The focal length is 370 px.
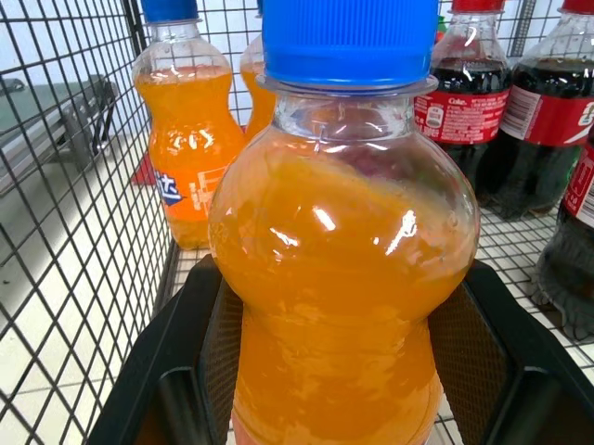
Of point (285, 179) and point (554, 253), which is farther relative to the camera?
point (554, 253)

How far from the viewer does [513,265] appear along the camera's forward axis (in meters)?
0.262

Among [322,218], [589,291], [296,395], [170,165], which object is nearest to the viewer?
[322,218]

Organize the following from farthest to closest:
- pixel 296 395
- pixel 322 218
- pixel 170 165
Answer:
1. pixel 170 165
2. pixel 296 395
3. pixel 322 218

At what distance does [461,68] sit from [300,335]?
23.9 cm

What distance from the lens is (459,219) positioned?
71mm

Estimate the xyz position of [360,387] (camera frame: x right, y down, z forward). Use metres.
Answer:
(0.015, 0.038, 0.084)

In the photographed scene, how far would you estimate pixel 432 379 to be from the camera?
9.4cm

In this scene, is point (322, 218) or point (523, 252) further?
point (523, 252)

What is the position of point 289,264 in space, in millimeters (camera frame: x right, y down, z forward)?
(-1, 7, 65)

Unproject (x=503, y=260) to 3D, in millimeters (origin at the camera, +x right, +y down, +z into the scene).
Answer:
(151, 27, 267)

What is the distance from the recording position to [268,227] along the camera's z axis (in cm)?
6.6

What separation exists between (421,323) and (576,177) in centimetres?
16.7

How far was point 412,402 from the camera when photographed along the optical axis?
0.302ft

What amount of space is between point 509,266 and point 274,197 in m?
0.252

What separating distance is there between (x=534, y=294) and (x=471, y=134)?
116 millimetres

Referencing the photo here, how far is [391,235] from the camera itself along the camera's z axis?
65 millimetres

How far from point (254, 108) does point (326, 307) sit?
0.653ft

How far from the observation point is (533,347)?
0.200 feet

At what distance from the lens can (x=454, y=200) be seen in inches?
2.80

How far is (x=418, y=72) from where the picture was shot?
0.063 m

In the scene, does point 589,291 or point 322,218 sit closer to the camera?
point 322,218

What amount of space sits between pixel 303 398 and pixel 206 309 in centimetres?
3.6
